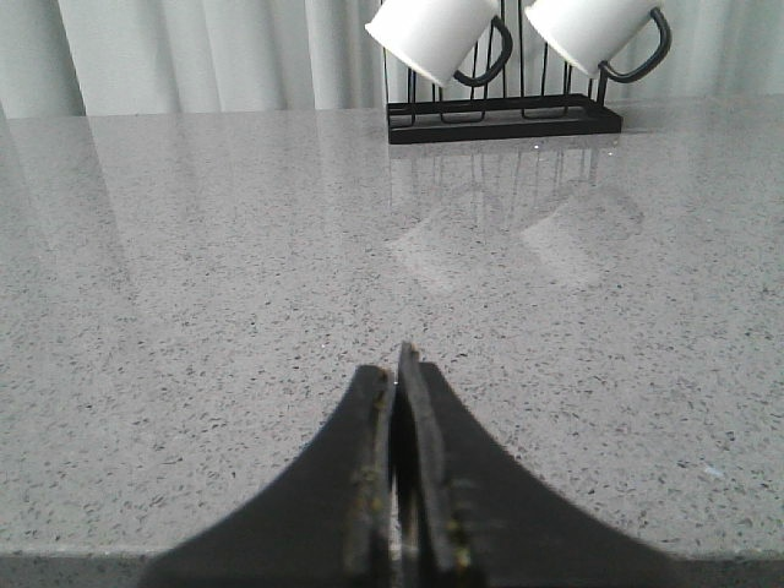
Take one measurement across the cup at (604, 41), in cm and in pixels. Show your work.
Real span ≈ 10.4 cm
Edge pixels: (546, 41), (670, 41)
Span in pixels = 670 - 546 = 124 px
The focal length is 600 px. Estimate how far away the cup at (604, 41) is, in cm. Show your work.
Depth = focal length · real span / span in pixels = 600 · 10.4 / 124 = 50.3 cm
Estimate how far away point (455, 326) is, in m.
0.284
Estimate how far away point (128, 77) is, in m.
0.758
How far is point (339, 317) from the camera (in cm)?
29.6
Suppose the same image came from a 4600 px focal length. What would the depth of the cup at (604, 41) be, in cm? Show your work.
Depth = focal length · real span / span in pixels = 4600 · 10.4 / 124 = 385.8 cm
